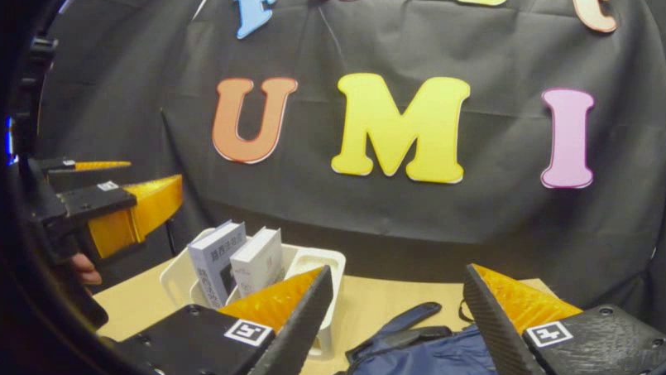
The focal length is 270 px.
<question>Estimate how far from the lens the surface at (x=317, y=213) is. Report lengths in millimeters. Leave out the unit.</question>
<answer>801</answer>
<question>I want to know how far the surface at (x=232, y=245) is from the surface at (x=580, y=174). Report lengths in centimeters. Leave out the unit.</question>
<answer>85.6</answer>
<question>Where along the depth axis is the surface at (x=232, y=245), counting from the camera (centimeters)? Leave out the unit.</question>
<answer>48.2</answer>
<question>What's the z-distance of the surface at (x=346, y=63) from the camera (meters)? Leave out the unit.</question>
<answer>0.712</answer>
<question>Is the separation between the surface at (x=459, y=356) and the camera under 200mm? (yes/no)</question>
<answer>no</answer>
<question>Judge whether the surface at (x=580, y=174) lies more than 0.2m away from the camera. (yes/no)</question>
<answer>yes</answer>
